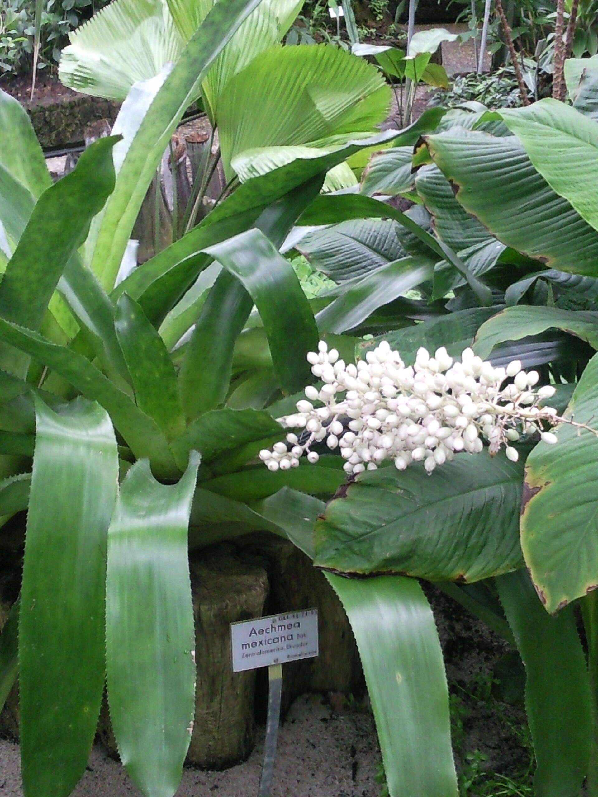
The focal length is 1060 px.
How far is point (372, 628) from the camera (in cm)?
118.3
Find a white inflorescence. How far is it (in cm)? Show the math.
Position in the image: (412, 410)
Edge pixels: (278, 420), (553, 393)
Span in pixels = √((553 − 278)² + (420 − 393)²) = 276 px
True span ≈ 29.3 cm
Distance = focal length × true span ÷ span in pixels = 1060 × 29.3 ÷ 276 = 112.5 cm
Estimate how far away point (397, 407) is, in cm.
110.7
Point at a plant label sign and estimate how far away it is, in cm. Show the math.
Position in the image: (273, 640)
Edge pixels: (232, 650), (316, 629)
Span in pixels = √((316 − 232)² + (650 − 629)²) = 87 px
True span ≈ 11.6 cm
Distance = focal length × true span ÷ span in pixels = 1060 × 11.6 ÷ 87 = 141.3 cm
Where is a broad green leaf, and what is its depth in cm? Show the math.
Position in the image: (231, 221)
Edge pixels: (114, 296), (389, 131)
Span in pixels = √((389 − 114)² + (296 − 131)²) = 321 px
True span ≈ 44.5 cm
Distance = focal length × true span ÷ span in pixels = 1060 × 44.5 ÷ 321 = 146.9 cm
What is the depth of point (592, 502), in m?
1.197
